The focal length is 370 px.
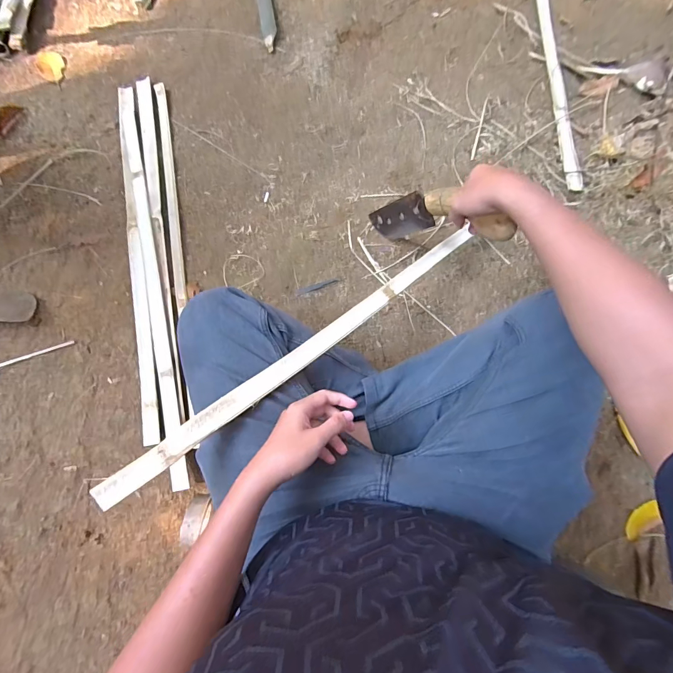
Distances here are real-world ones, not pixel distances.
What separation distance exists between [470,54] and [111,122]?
3.062ft

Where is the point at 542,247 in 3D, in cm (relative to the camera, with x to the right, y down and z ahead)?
(21.7, -9.4, 38.9)

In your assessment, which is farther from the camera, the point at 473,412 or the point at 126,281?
the point at 126,281

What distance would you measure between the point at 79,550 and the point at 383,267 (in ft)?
2.753

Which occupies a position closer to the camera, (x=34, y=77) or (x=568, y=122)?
(x=568, y=122)

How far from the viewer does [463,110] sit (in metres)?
0.894

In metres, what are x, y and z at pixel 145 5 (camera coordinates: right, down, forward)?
(-0.536, -0.927, 1.037)

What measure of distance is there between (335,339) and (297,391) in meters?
0.102

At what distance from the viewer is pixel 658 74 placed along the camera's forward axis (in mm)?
882

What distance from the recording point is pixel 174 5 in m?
1.034

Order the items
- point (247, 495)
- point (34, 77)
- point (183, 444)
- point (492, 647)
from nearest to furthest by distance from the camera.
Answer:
point (492, 647) → point (247, 495) → point (183, 444) → point (34, 77)

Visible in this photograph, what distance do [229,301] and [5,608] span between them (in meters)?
0.739

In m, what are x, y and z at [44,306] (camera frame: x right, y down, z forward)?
(-0.657, -0.068, 0.833)

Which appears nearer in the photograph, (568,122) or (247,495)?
(247,495)

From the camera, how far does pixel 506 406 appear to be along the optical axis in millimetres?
489

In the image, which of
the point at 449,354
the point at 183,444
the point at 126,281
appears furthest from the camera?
the point at 126,281

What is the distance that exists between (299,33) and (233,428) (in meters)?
1.040

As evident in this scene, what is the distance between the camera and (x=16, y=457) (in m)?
0.767

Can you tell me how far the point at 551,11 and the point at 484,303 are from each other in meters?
0.840

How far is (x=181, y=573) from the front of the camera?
0.341m

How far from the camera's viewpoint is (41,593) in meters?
0.702

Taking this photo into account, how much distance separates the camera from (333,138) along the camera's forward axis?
90.1cm

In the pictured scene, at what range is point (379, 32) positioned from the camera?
97.6 centimetres
